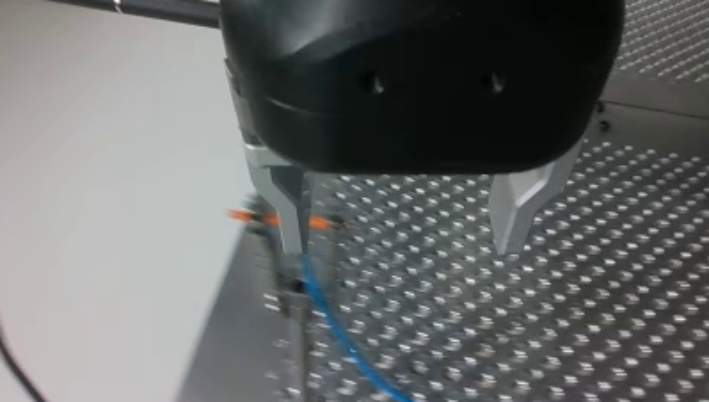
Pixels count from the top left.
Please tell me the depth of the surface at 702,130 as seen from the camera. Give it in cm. 51
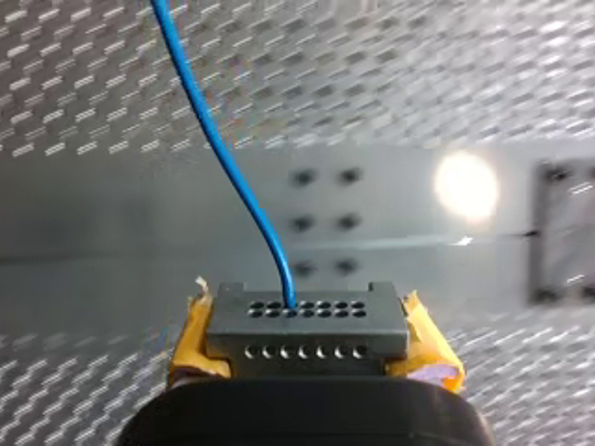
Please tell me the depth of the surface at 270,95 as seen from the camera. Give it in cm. 36
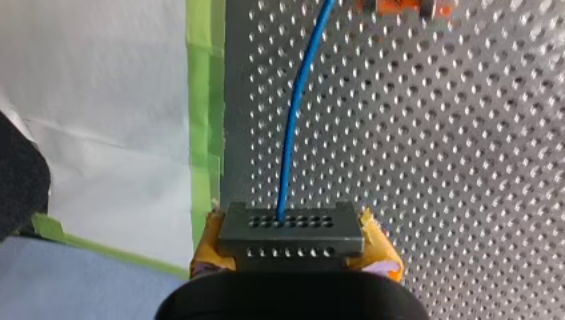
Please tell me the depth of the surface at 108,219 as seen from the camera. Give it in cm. 60
